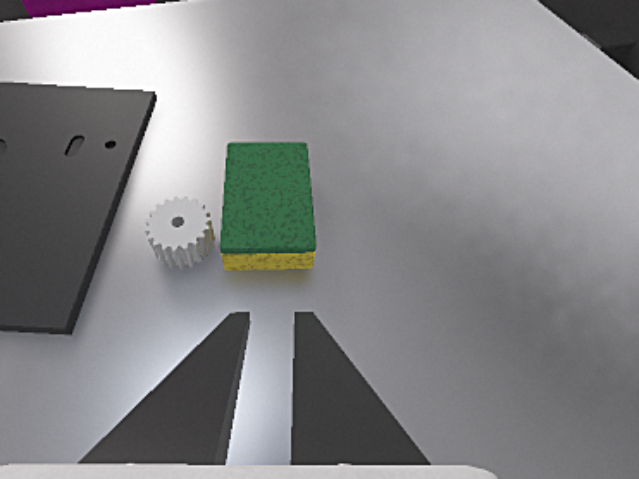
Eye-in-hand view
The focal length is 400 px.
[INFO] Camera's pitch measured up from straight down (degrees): 32 degrees
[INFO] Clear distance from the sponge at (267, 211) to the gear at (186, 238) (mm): 7 millimeters
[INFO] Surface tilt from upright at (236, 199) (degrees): 90 degrees
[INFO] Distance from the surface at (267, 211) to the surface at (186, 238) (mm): 50 millimeters
